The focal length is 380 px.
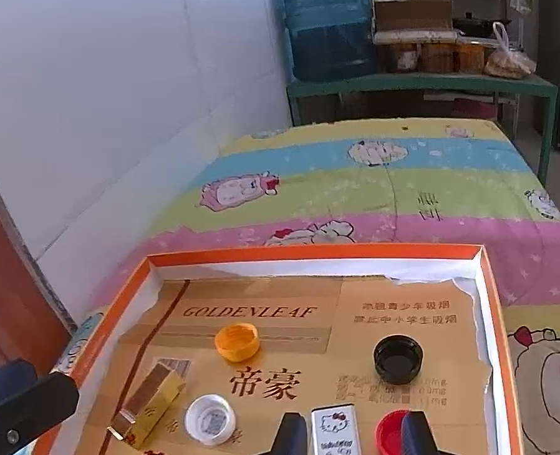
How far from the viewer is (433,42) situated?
3.309 feet

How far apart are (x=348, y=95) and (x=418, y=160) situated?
150.3 centimetres

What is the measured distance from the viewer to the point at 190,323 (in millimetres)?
302

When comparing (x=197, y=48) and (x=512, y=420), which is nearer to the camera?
(x=512, y=420)

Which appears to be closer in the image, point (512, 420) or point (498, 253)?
point (512, 420)

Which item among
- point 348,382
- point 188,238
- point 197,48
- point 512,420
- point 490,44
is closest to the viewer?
point 512,420

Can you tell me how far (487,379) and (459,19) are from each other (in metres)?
2.222

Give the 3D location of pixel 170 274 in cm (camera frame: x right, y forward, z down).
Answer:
(-10.7, 36.1, 4.1)

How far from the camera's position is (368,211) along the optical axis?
39.8cm

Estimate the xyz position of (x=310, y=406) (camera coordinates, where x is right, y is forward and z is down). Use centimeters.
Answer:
(1.6, 20.9, 10.5)

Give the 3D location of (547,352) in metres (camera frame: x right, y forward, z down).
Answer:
(0.179, 0.200, 0.077)

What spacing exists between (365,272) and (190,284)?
16.4 centimetres

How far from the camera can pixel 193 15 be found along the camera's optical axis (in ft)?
2.046

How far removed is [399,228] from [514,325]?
0.155 m

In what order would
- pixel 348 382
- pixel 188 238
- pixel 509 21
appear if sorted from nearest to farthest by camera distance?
pixel 348 382
pixel 188 238
pixel 509 21

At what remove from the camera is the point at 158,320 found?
1.037 feet

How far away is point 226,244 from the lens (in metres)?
0.405

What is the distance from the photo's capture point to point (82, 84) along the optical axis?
1.306 feet

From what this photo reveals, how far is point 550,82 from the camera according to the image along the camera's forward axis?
1627 millimetres

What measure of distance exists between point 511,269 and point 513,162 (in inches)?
10.16

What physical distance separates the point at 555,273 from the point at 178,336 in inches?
12.57

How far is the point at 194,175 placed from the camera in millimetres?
645

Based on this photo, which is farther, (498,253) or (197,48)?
(197,48)
